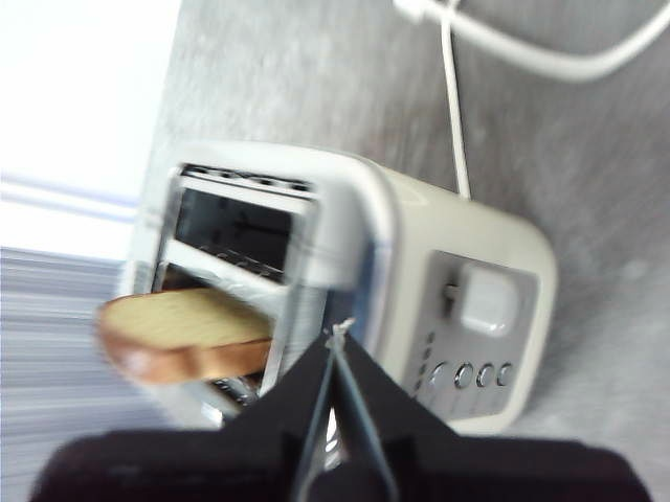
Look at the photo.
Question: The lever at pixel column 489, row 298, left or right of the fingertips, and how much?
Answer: 6.2 centimetres to the right or so.

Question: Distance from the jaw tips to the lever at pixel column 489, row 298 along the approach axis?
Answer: Looks like 6.2 centimetres.

